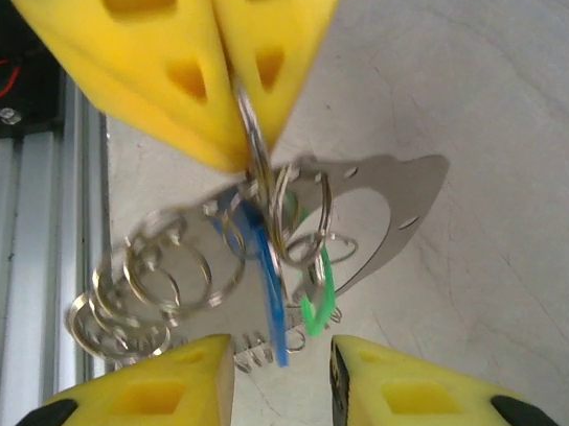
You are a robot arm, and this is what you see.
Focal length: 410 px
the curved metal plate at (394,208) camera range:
29.0 cm.
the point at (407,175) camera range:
30.3 cm.
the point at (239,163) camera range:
6.8 cm.
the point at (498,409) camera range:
6.2 cm.
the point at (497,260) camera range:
27.4 cm.
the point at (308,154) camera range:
30.9 cm.
